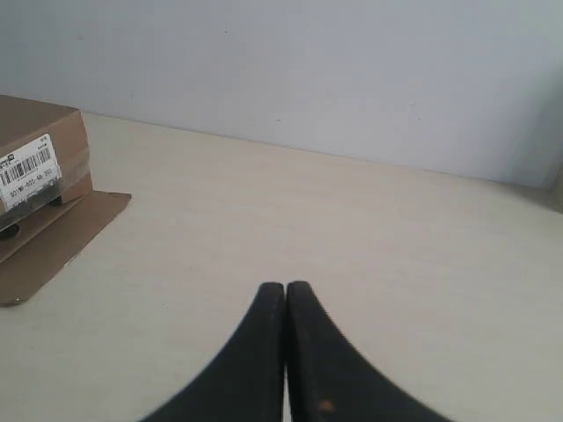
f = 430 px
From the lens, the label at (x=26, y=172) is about 38.4 centimeters away.
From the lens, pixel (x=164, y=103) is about 69.1 centimeters away.
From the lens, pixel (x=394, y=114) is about 63.8 centimeters away.
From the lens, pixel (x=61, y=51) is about 67.4 centimeters away.
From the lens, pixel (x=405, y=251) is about 48.1 centimeters away.
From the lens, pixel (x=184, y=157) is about 62.1 centimeters away.
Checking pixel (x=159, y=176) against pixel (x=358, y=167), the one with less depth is pixel (x=159, y=176).
